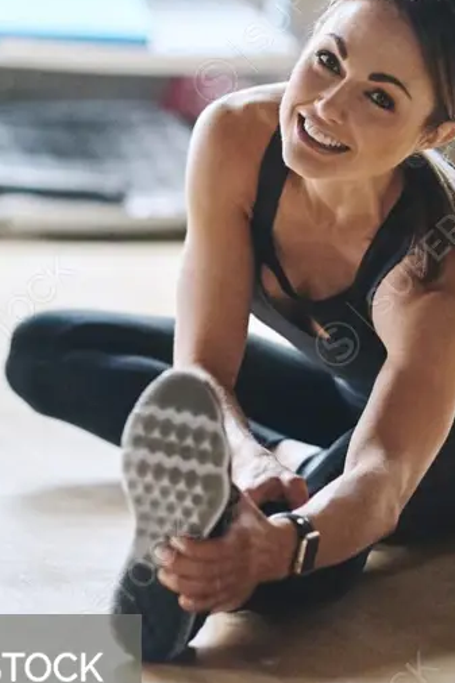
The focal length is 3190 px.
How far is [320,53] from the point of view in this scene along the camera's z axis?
2.78m

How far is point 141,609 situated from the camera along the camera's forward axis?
2.69 m

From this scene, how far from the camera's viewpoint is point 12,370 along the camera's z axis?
145 inches

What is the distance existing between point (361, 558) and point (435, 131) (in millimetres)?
435

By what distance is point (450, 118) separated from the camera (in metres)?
2.78

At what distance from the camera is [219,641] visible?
2.84 meters

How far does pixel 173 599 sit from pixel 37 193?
14.3ft

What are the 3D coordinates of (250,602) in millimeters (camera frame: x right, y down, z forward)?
(21, 236, 2888)

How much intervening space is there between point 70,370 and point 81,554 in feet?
1.27

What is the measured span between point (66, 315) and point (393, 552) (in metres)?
0.57

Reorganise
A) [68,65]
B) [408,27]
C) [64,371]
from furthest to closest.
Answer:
1. [68,65]
2. [64,371]
3. [408,27]

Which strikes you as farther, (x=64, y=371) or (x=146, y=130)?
(x=146, y=130)

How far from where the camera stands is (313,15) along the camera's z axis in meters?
8.02

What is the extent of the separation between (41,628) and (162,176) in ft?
14.3

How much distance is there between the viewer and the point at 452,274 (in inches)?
113

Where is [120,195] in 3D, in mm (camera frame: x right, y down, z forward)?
(-233, -320, 6969)

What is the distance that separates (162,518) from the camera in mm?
2483

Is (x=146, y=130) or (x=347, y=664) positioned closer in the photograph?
(x=347, y=664)

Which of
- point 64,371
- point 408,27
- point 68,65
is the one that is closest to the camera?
point 408,27

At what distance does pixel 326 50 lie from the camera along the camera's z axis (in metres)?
2.77

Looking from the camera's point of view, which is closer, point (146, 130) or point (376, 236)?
point (376, 236)

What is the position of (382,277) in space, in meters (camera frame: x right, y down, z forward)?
(0.14, -0.06, 2.94)

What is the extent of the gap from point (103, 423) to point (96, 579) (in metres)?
0.52
